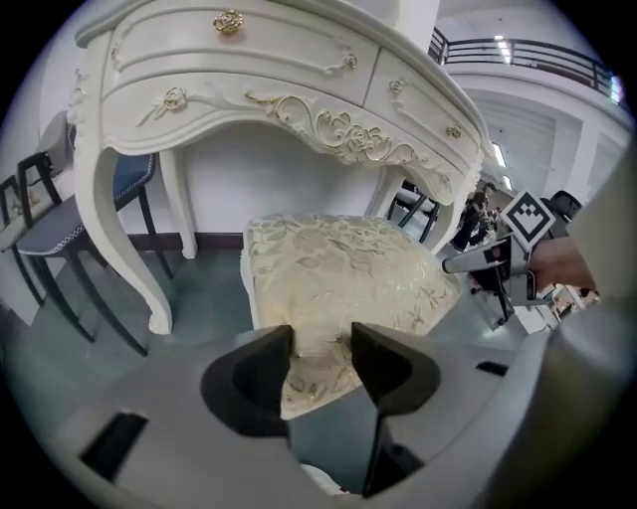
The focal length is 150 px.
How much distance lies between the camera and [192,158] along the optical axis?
0.400 metres

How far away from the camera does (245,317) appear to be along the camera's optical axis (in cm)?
54.7

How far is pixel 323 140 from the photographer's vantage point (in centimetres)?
18.0

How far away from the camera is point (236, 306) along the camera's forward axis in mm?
563

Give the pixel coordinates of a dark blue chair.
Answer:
(60,215)

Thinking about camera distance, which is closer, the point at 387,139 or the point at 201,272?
the point at 387,139

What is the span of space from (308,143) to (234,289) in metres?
0.636

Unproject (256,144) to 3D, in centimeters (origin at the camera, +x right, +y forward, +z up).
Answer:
(-22.9, 45.4, 40.6)

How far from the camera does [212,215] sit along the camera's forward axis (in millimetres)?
596

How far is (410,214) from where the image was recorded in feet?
2.476

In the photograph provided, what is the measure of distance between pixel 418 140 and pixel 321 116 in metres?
0.184

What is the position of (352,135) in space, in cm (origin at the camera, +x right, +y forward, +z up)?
(4.9, 18.2, 17.4)

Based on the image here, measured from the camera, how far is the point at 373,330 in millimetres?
78

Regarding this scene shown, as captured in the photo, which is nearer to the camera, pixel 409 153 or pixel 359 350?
pixel 359 350

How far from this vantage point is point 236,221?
26.02 inches

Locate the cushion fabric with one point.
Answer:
(338, 267)

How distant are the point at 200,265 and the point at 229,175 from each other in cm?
44.5

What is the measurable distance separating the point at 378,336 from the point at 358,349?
0.067ft

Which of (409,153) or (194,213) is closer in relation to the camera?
(409,153)
